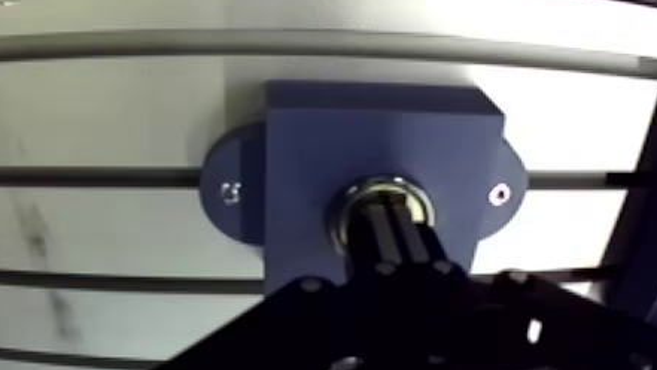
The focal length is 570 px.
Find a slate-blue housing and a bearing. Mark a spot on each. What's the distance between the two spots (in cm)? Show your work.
Slate-blue housing: pixel (313, 155), depth ~ 17.3 cm
Bearing: pixel (385, 185), depth ~ 17.4 cm
Gap across the image ~ 2.4 cm
Depth gap = 17.4 - 17.3 = 0.1 cm
Straight-line distance = sqrt(gap across the image**2 + depth gap**2) = sqrt(2.4**2 + 0.1**2) = 2.4 cm
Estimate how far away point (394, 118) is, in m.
0.168
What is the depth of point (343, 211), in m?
0.177
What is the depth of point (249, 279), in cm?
23.3
